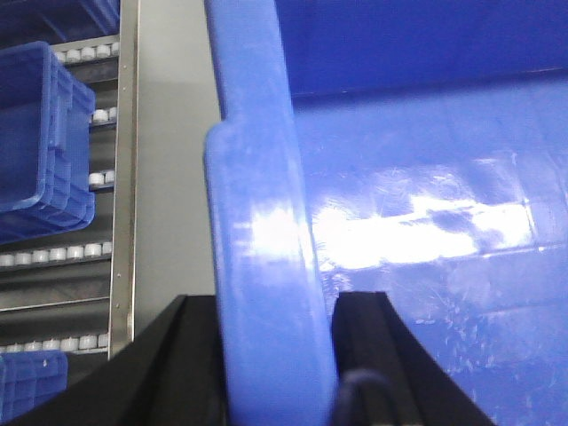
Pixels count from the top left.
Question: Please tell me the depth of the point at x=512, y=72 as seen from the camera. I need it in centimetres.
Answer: 29.9 centimetres.

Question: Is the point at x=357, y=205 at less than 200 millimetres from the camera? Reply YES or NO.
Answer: NO.

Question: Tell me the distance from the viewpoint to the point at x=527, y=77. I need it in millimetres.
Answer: 305 millimetres.

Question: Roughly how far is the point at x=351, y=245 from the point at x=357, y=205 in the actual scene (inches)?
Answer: 1.0 inches.

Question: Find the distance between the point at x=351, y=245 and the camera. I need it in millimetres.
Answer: 276 millimetres.

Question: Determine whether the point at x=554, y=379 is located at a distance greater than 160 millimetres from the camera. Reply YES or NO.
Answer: YES.

